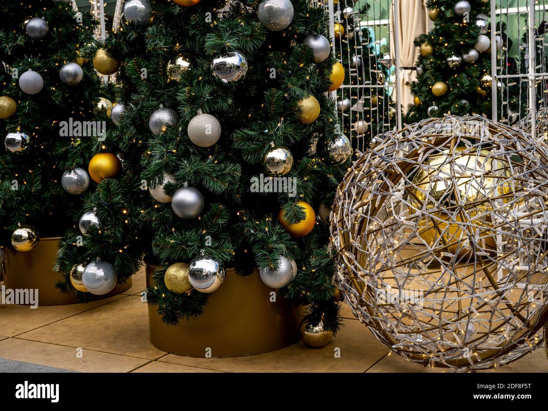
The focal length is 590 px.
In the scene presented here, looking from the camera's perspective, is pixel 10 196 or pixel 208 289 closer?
pixel 208 289

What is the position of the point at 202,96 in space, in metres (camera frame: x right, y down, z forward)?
(-0.35, -0.54, 2.90)

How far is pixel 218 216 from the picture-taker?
294cm

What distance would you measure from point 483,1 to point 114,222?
16.0 ft

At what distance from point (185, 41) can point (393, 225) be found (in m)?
1.43

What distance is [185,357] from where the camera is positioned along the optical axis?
10.4ft

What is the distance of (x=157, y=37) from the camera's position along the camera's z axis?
9.91 ft

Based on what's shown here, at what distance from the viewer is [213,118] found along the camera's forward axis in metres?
2.88

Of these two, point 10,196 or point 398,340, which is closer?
point 398,340

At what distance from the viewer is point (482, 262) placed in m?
2.57

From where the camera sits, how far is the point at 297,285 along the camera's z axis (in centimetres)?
300

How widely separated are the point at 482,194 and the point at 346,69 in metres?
4.78

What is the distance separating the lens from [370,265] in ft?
8.54

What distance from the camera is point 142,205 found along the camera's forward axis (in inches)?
130

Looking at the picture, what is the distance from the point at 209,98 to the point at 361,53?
13.1ft

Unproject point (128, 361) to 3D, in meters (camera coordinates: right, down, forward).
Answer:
(-0.78, 0.84, 3.13)

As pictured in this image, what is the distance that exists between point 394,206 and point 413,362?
808 mm

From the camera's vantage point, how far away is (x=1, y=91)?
421 cm

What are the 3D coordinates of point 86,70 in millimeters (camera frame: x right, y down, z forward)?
(-1386, -994, 4319)

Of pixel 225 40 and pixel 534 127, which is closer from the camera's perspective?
pixel 225 40

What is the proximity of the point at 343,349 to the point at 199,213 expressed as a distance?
112 cm
